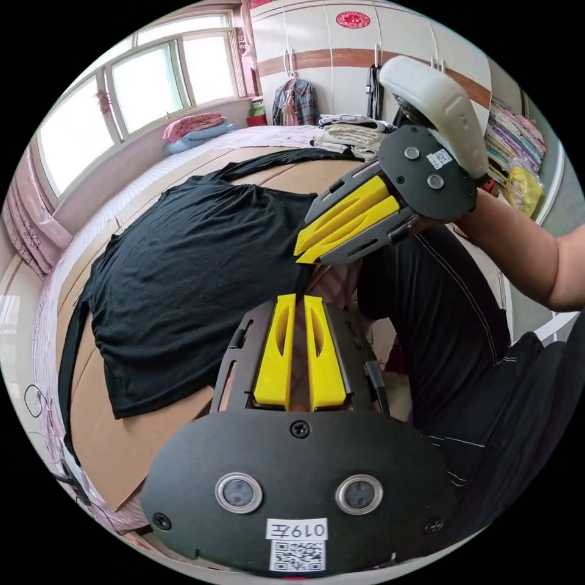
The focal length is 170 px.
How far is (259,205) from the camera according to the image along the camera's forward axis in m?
0.408

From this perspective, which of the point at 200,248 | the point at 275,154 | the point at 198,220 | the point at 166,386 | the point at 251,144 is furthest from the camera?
the point at 251,144

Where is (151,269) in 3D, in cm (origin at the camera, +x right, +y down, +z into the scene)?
(-36.4, -6.8, 34.1)

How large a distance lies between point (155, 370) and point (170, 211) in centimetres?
55.4

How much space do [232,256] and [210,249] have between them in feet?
0.221

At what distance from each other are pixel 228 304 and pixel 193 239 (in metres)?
0.230

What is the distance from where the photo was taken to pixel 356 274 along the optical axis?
0.518m

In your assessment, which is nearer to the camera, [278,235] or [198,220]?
[278,235]

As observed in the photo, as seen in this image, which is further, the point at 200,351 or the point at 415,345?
the point at 415,345

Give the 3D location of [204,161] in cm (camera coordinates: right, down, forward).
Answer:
(-57.4, -85.4, 79.7)

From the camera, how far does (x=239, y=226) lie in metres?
0.372

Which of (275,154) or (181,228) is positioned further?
(275,154)

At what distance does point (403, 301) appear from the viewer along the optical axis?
1.200 ft

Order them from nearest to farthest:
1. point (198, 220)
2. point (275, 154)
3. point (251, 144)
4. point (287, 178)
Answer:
point (198, 220)
point (287, 178)
point (275, 154)
point (251, 144)

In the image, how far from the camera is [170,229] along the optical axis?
0.415 m

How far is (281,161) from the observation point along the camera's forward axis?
56.4 centimetres

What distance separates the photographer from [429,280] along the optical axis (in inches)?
11.62

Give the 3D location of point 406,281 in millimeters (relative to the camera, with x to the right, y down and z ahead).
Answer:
(255, -35, 343)

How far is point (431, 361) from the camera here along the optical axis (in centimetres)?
29.9

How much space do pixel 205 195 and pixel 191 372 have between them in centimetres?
54.6

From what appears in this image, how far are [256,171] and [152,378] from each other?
71.8 centimetres

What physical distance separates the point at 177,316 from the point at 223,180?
0.510 m

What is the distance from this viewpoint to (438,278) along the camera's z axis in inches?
11.01
